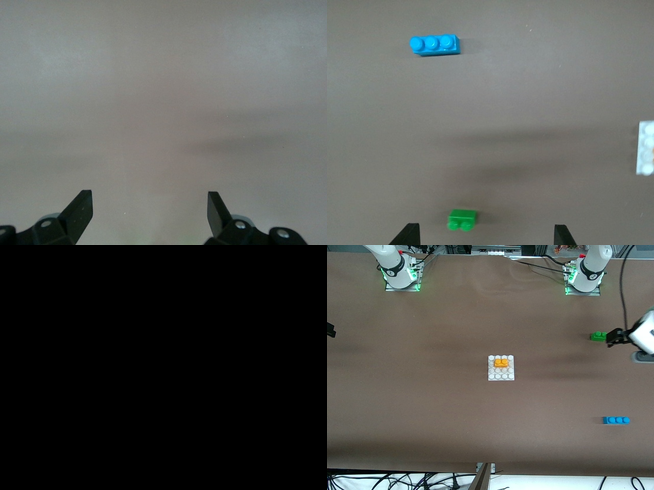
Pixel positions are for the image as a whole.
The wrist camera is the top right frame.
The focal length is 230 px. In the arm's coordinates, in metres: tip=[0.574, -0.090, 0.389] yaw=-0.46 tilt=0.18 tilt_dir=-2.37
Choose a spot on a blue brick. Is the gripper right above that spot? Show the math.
Blue brick: at (434, 45)
Going straight down, the gripper lands at: (507, 128)
Offset right in the picture ≈ -0.143 m
Offset up in the picture ≈ 0.183 m
Picture right, in the arm's axes = (cos(yaw), sin(yaw)) = (cos(-0.46), sin(-0.46)) = (0.896, -0.444)
Picture up, in the arm's axes = (-sin(yaw), cos(yaw)) = (0.444, 0.896)
Move = offset right × picture right + offset up × picture up = -0.143 × (0.896, -0.444) + 0.183 × (0.444, 0.896) = (-0.047, 0.227) m
Goal = tip + move = (0.574, -0.090) + (-0.047, 0.227) = (0.527, 0.137) m
Length of the move = √((-0.047)² + 0.227²) = 0.232 m
Lined up (within 0.02 m)? 0.232 ≥ 0.02, so no
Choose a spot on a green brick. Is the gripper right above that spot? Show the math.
Green brick: at (463, 220)
Going straight down, the gripper lands at: (507, 128)
Offset right in the picture ≈ -0.111 m
Offset up in the picture ≈ -0.224 m
Picture right, in the arm's axes = (cos(yaw), sin(yaw)) = (cos(-0.46), sin(-0.46)) = (0.896, -0.444)
Picture up, in the arm's axes = (-sin(yaw), cos(yaw)) = (0.444, 0.896)
Move = offset right × picture right + offset up × picture up = -0.111 × (0.896, -0.444) + (-0.224) × (0.444, 0.896) = (-0.199, -0.151) m
Goal = tip + move = (0.574, -0.090) + (-0.199, -0.151) = (0.375, -0.241) m
Length of the move = √((-0.199)² + (-0.151)²) = 0.250 m
Lined up (within 0.02 m)? 0.250 ≥ 0.02, so no
